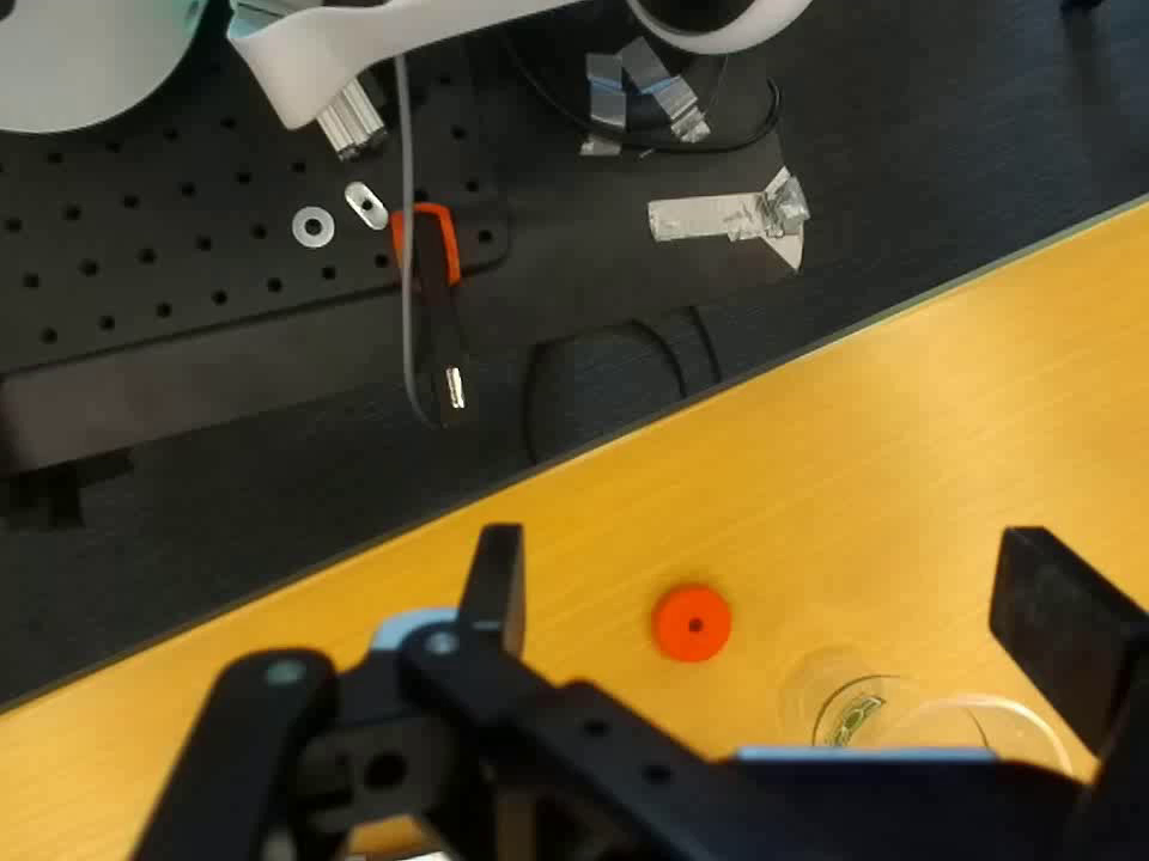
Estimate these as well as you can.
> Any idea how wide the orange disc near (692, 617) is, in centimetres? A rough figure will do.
4 centimetres
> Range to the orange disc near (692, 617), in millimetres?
410 millimetres
